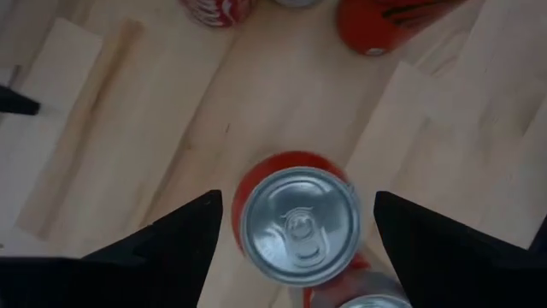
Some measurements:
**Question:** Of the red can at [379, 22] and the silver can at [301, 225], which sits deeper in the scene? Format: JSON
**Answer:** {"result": "red can"}

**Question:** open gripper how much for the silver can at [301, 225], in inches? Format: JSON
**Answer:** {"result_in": 2.1}

